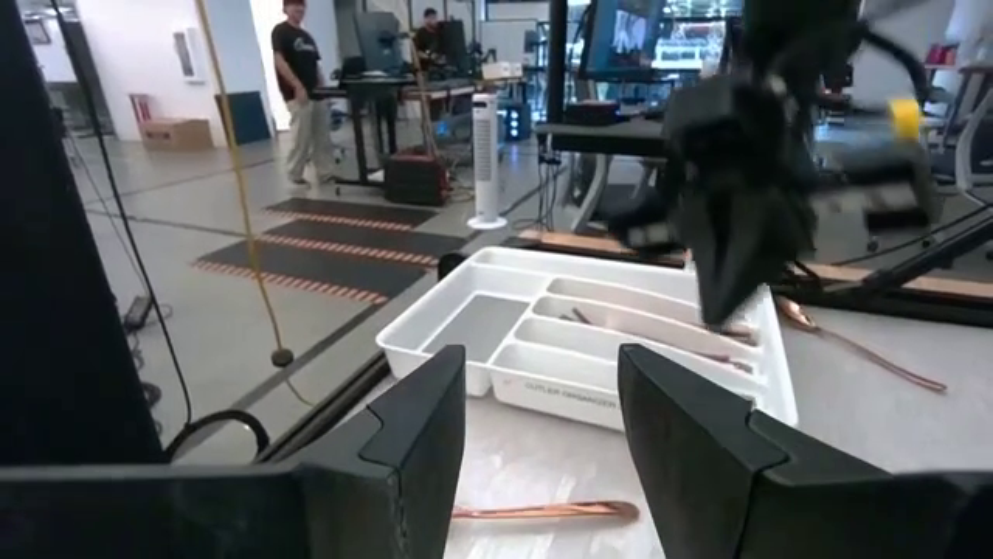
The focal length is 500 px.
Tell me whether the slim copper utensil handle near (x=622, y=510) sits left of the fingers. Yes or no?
No.
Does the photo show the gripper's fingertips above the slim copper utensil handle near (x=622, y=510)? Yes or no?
Yes.
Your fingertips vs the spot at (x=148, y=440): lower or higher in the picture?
Higher.
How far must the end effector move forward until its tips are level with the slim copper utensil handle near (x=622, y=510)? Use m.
0.194 m.
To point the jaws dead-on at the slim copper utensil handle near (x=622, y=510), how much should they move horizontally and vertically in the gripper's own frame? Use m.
Right by 0.079 m and down by 0.227 m.
